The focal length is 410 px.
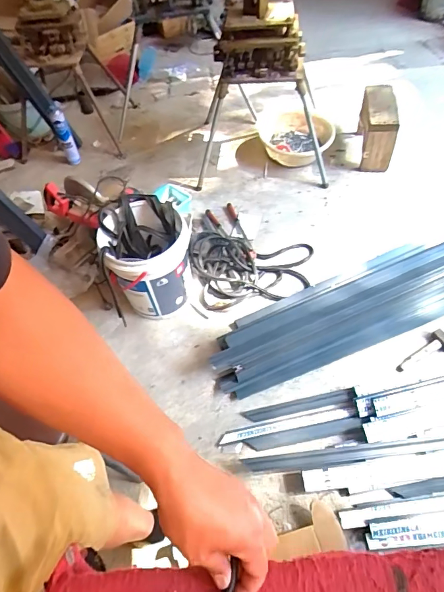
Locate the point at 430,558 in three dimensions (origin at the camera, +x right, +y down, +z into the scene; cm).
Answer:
(22.1, 27.8, 43.0)

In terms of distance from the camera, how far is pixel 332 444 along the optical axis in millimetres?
1297

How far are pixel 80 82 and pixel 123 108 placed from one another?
1.407ft

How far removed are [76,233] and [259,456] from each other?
1.231 m

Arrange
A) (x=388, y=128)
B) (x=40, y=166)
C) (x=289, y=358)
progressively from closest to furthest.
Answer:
(x=289, y=358)
(x=388, y=128)
(x=40, y=166)

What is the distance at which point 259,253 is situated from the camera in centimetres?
182.5

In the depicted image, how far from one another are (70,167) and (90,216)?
2.785ft

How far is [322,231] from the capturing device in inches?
73.40

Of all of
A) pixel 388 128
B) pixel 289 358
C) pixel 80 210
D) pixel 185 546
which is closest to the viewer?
pixel 185 546

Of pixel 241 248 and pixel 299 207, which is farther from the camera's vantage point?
pixel 299 207

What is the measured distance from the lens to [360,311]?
1483 mm

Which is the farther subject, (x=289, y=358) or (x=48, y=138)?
(x=48, y=138)

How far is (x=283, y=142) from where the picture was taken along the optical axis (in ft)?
7.195

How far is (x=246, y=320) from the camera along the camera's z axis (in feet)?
5.142

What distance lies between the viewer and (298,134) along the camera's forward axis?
2261mm

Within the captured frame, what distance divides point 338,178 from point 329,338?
3.184 ft

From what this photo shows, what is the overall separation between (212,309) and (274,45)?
45.11 inches

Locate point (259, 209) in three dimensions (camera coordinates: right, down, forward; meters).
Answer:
(0.183, -0.415, 1.957)

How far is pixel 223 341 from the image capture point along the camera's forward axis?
1.476 m

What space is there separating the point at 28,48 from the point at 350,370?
215.3 centimetres

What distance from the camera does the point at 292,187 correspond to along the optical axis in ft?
6.787

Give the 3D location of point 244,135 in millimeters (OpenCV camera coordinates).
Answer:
(132, -928, 2346)

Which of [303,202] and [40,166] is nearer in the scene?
[303,202]
